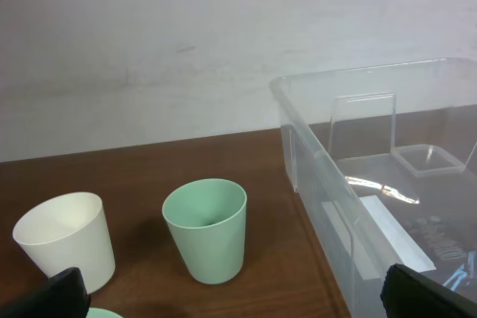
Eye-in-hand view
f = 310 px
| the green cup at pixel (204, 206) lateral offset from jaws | 0.036 meters left |
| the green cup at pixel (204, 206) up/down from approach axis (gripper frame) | 0.105 meters down |
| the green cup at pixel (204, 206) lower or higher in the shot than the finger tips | higher |
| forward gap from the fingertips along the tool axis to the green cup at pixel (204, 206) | 0.210 meters |
